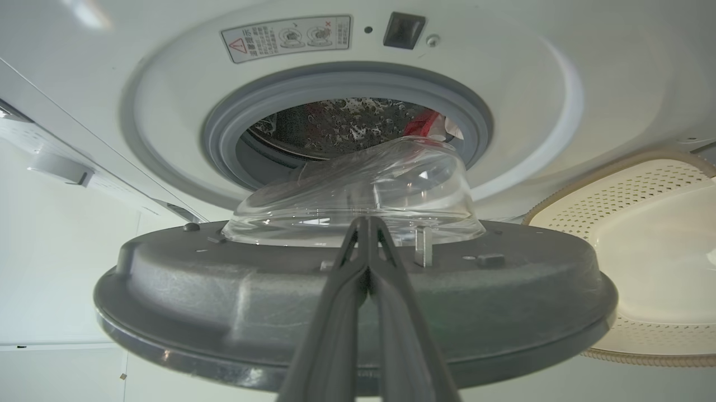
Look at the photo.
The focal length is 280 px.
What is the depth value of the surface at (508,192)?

about 39.1 cm

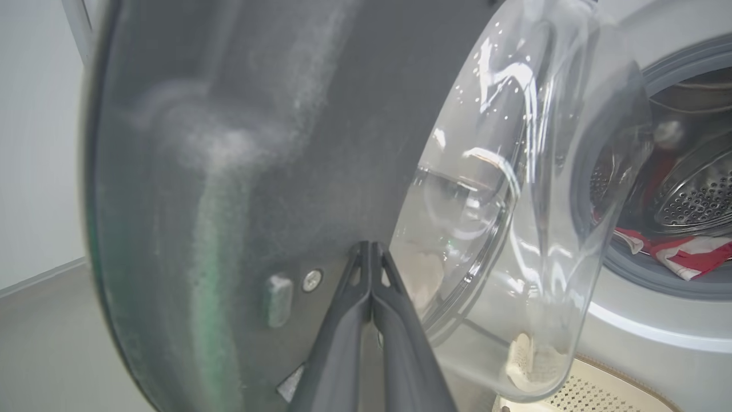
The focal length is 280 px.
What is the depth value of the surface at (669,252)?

about 36.0 cm

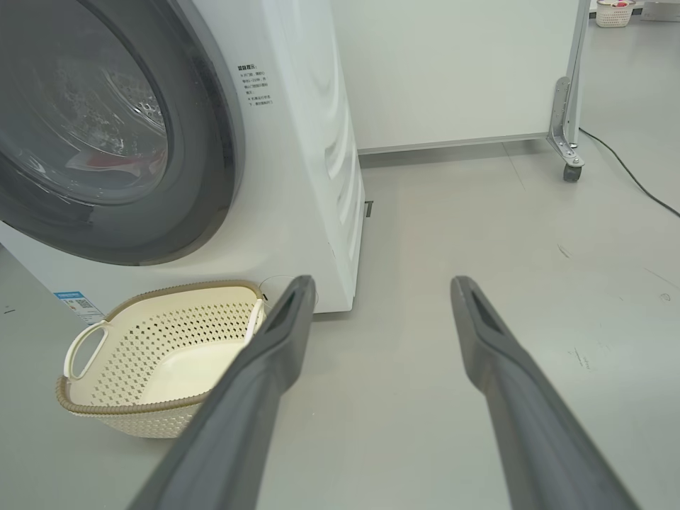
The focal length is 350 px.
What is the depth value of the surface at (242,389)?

about 7.3 cm

